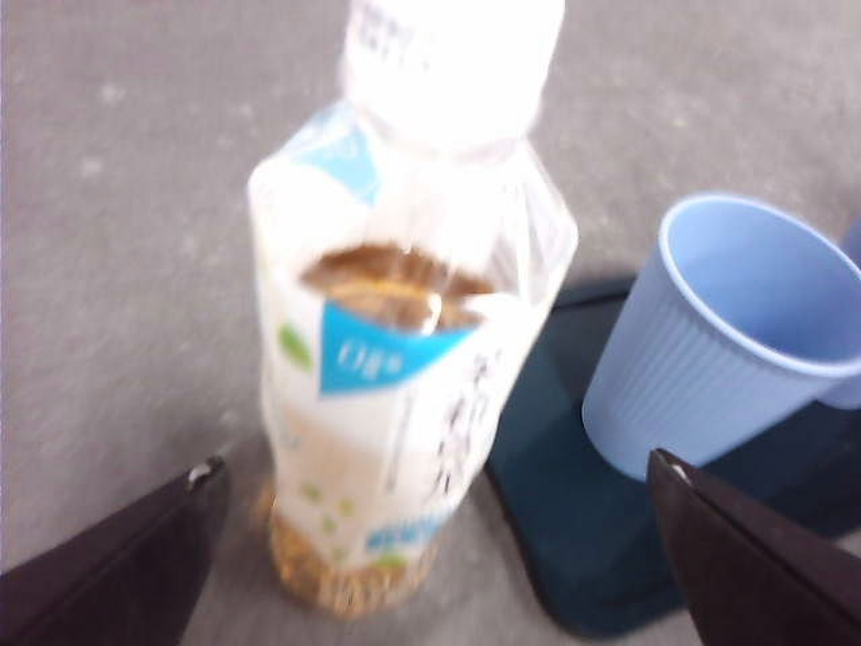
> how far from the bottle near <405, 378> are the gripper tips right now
About 0.026 m
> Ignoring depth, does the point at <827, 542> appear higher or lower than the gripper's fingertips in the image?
Lower
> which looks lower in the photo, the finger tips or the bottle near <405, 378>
The finger tips
